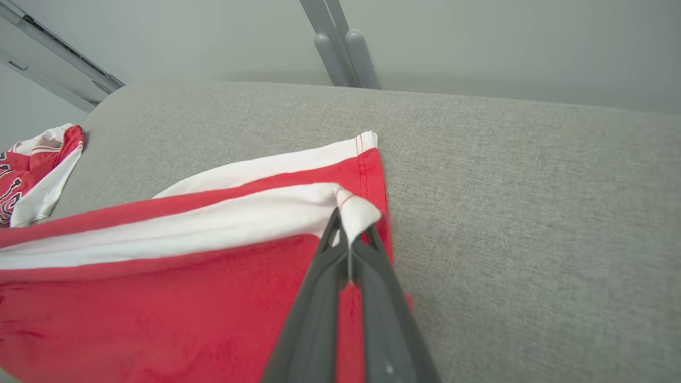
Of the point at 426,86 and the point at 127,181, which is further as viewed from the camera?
the point at 426,86

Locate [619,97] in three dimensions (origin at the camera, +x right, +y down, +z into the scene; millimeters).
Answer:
(434, -144, 382)

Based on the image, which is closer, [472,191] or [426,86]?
[472,191]

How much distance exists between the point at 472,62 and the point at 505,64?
2.00 inches

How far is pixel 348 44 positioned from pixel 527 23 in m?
0.297

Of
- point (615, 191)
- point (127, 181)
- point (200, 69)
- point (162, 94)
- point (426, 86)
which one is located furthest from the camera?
point (200, 69)

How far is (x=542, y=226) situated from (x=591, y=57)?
1.220ft

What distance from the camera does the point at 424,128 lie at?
217 mm

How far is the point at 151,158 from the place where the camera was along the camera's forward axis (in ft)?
0.999

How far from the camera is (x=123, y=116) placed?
0.386 m

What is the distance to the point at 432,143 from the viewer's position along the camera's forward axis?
0.209 m

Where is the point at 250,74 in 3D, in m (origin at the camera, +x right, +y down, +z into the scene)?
(-0.245, -0.320, 0.719)

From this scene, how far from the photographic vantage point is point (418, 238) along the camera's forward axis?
6.85 inches

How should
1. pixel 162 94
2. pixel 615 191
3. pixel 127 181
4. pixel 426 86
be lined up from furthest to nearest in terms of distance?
pixel 426 86, pixel 162 94, pixel 127 181, pixel 615 191

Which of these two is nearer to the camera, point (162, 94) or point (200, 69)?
point (162, 94)

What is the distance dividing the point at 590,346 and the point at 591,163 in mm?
114

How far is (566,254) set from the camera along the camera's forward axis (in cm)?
14.6

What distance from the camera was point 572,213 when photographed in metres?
0.156

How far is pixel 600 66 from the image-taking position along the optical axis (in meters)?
0.357

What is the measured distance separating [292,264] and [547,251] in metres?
0.158

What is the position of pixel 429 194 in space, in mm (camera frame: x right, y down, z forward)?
(64, 3, 187)

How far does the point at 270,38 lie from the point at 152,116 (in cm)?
33.4

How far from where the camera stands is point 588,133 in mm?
171
